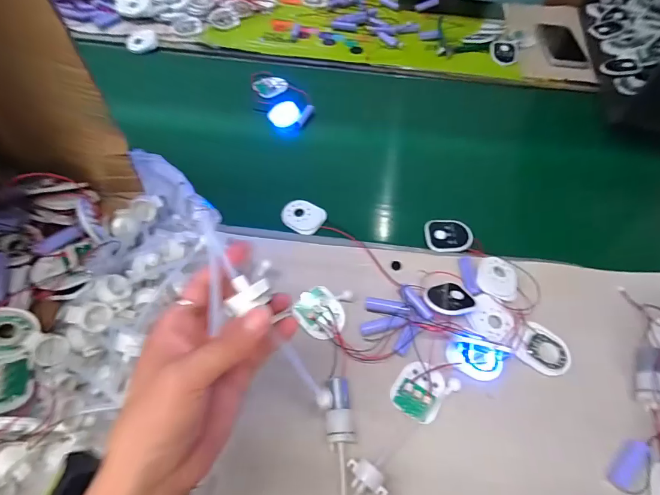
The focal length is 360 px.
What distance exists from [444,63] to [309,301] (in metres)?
0.59

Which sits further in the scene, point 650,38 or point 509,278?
point 650,38

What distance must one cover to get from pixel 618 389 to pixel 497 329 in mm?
134

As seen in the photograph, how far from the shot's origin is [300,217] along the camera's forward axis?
0.50 meters

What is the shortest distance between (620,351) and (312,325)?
13.69 inches

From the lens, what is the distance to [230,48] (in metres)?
0.74

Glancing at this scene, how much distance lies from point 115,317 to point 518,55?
33.55 inches

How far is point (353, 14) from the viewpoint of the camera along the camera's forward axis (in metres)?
0.79

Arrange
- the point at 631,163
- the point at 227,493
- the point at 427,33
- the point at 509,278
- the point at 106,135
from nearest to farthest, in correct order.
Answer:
the point at 227,493 < the point at 106,135 < the point at 509,278 < the point at 631,163 < the point at 427,33

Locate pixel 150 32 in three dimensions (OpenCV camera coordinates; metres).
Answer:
(-0.376, -0.450, 0.753)

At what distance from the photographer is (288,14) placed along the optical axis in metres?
0.82

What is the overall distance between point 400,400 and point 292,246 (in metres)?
0.21

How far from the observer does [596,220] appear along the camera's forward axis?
0.71m

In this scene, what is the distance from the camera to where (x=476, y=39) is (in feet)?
2.49

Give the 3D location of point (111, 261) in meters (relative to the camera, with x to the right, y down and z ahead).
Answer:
(-0.220, 0.014, 0.361)

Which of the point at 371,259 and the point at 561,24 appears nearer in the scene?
the point at 371,259

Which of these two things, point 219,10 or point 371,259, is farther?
point 219,10

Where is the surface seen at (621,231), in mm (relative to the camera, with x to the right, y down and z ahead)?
(558, -32, 689)

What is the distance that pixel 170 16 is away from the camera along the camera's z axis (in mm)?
769

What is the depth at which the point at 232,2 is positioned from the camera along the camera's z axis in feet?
2.63

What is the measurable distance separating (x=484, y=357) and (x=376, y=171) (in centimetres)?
48.4

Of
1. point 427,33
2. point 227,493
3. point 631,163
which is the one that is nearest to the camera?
point 227,493

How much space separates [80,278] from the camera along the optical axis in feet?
1.17
